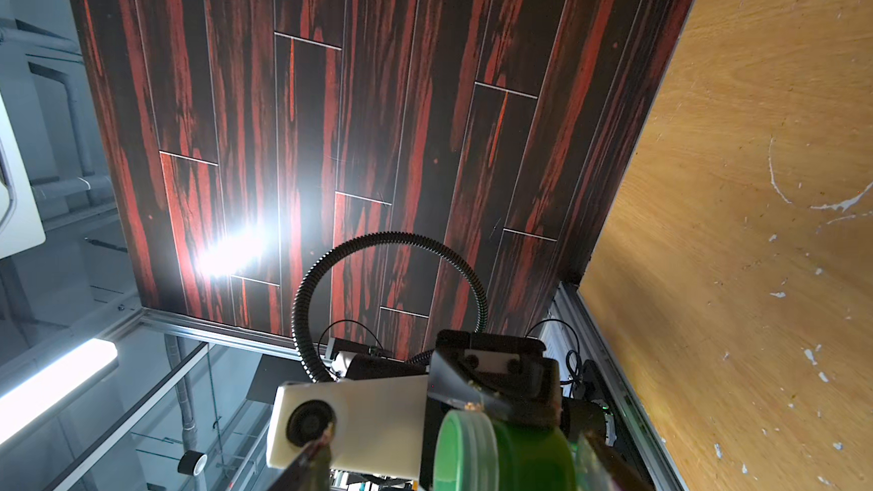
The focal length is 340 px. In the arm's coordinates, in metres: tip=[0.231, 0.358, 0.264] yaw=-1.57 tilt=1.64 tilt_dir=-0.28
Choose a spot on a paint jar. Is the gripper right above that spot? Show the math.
Paint jar: pixel (504, 480)
Where the gripper would land: (484, 467)
Offset right in the picture ~ -0.001 m
Offset up in the picture ~ -0.001 m
Picture right, in the arm's axes = (cos(yaw), sin(yaw)) = (cos(-1.57), sin(-1.57)) = (0.001, -1.000)
Picture up, in the arm's axes = (-sin(yaw), cos(yaw)) = (1.000, 0.001)
Move = offset right * picture right + offset up * picture up = -0.001 * (0.001, -1.000) + (-0.001) * (1.000, 0.001) = (-0.001, 0.001) m
New position = tip + move = (0.231, 0.358) + (-0.001, 0.001) = (0.230, 0.359) m
Distance to move = sqrt((-0.001)**2 + 0.001**2) = 0.001 m
Lined up (within 0.02 m)? 0.001 < 0.02, so yes
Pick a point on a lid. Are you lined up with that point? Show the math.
Lid: pixel (467, 459)
Where the gripper would land: (484, 467)
Offset right in the picture ~ 0.001 m
Offset up in the picture ~ 0.001 m
Picture right, in the arm's axes = (cos(yaw), sin(yaw)) = (cos(-1.57), sin(-1.57)) = (0.001, -1.000)
Picture up, in the arm's axes = (-sin(yaw), cos(yaw)) = (1.000, 0.001)
Move = offset right * picture right + offset up * picture up = 0.001 * (0.001, -1.000) + 0.001 * (1.000, 0.001) = (0.001, -0.001) m
New position = tip + move = (0.231, 0.358) + (0.001, -0.001) = (0.232, 0.357) m
Distance to move = sqrt(0.001**2 + (-0.001)**2) = 0.001 m
Lined up (within 0.02 m)? 0.001 < 0.02, so yes
